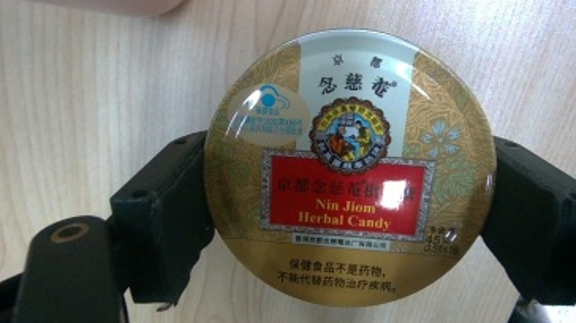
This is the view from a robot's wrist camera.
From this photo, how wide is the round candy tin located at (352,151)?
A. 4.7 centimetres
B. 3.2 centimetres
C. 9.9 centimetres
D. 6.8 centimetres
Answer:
D.
